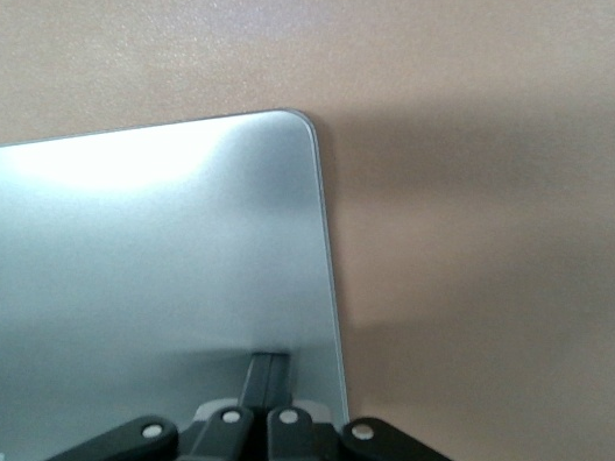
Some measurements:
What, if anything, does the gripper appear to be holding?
Nothing visible
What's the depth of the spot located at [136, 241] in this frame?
5.9 inches
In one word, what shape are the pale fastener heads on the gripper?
Round
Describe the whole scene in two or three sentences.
A flat, shiny silver-grey panel with a rounded corner lies on a plain tan surface, and a bright reflection shows on its upper part. Parts of a black gripper with pale round fasteners are visible along the bottom edge. Soft shadows fall on the tan surface to the right.
